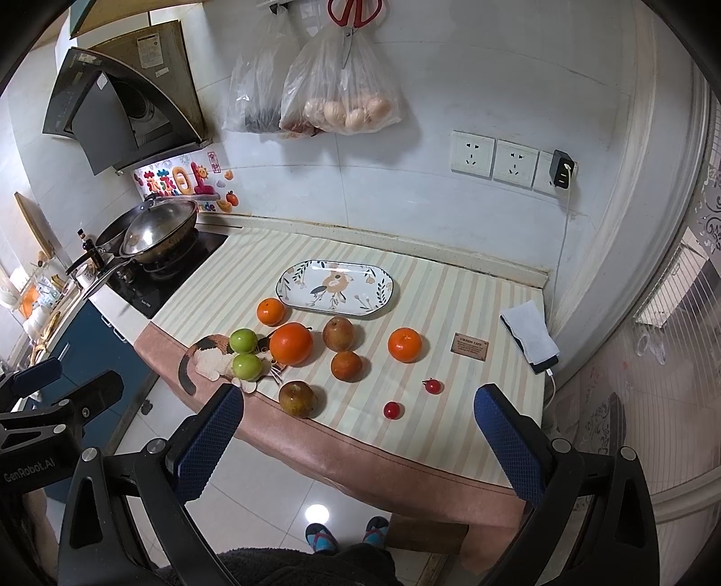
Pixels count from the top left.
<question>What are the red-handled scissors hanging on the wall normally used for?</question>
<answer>Cutting things</answer>
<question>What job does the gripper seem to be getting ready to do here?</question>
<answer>Picking up fruit, perhaps to put on the tray</answer>
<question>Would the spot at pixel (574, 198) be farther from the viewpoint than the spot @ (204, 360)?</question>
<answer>No</answer>
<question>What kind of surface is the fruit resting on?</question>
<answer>The fruit is on a table covered with a striped cloth in pale green and beige.</answer>
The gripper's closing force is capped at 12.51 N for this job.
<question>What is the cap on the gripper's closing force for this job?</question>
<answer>12.51 N</answer>
